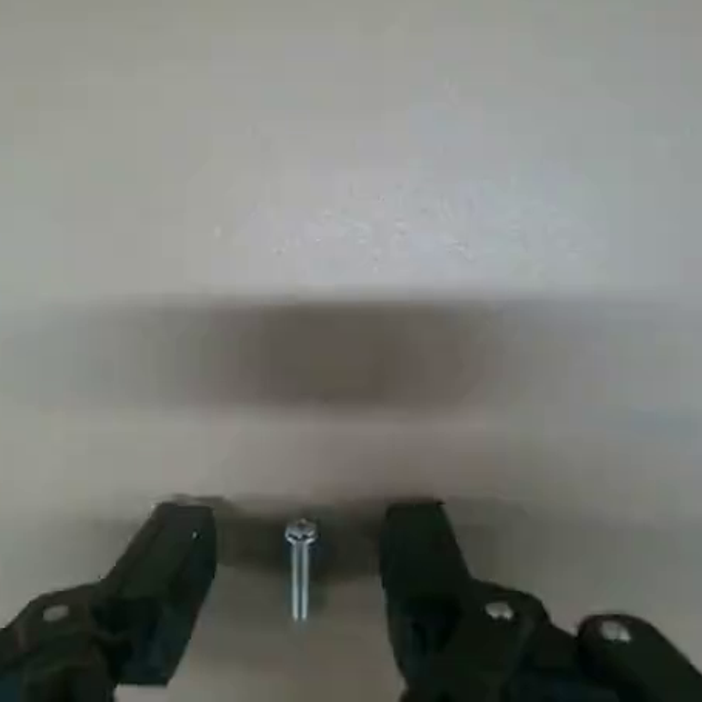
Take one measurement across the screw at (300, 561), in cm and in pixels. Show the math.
Actual size ≈ 3.0 cm
Endpoints: (300, 519), (300, 621)
Size in pixels = 621 − 519 = 102 px
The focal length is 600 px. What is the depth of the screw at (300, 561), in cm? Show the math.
Distance = focal length × actual size / size in pixels = 600 × 3.0 / 102 = 17.6 cm
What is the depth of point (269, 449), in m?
0.164
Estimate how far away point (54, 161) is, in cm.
16.1
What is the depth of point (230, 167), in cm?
15.8
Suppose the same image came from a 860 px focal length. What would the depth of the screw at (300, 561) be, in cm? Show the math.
Distance = focal length × actual size / size in pixels = 860 × 3.0 / 102 = 25.3 cm
